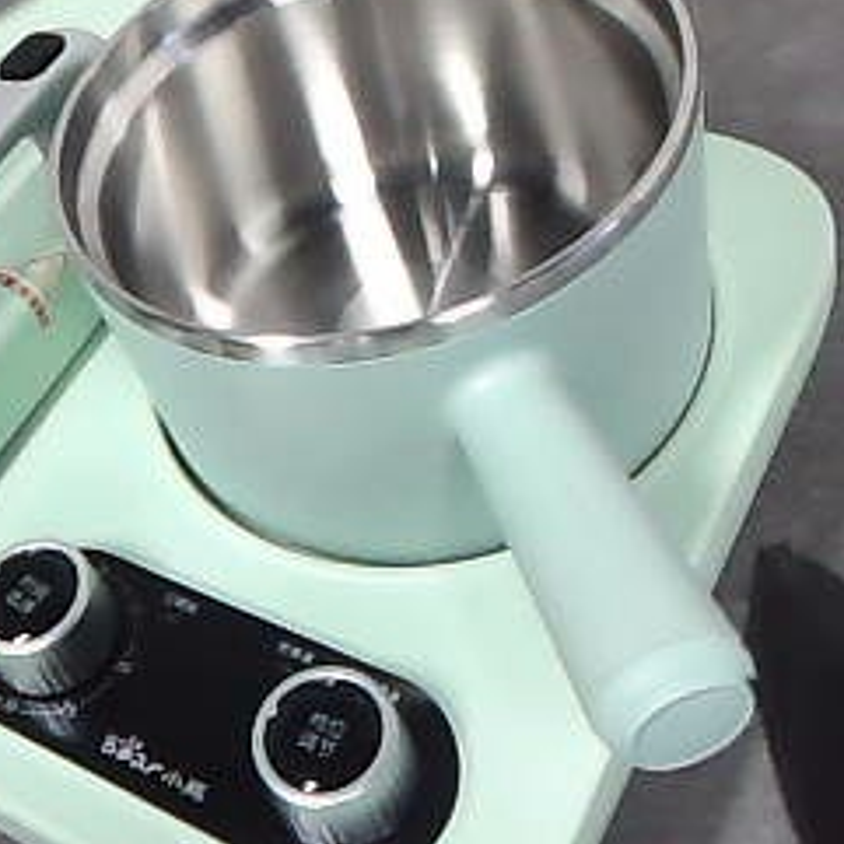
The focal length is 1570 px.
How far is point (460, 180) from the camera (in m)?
0.435
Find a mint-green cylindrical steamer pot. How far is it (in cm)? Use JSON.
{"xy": [379, 169], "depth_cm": 44.1}
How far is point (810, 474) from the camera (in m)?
0.432
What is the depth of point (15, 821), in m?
0.372
